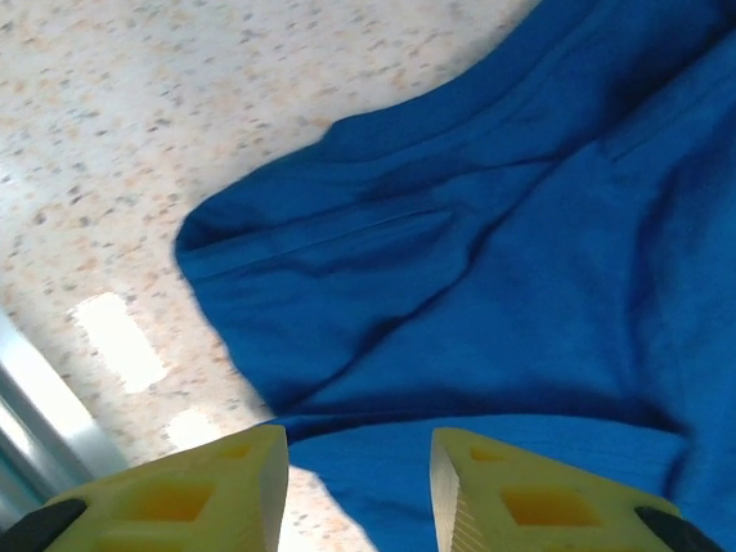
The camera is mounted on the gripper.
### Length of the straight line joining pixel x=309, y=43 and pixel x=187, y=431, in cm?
~15.5 cm.

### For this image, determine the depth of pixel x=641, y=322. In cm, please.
~19.9 cm.

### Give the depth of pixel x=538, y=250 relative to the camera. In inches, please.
~7.8 in.

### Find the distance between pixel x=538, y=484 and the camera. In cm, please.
~7.0 cm.

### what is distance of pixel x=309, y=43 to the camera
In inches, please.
~7.3 in.

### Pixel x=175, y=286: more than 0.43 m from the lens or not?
No.

